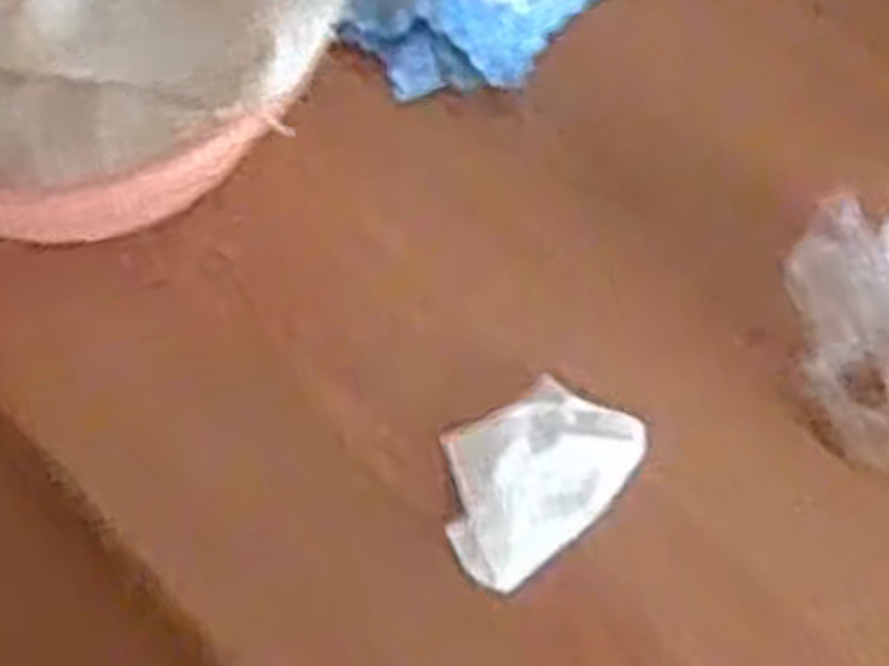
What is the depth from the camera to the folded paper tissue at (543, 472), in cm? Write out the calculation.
Edges: (463, 571), (642, 421)
Real size across the line of sight ≈ 9.1 cm
Size in the image = √((642 - 463)² + (571 - 421)²) = 234 px
Focal length ≈ 1540 px
Depth = focal length · real size / size in the image = 1540 · 9.1 / 234 = 59.9 cm
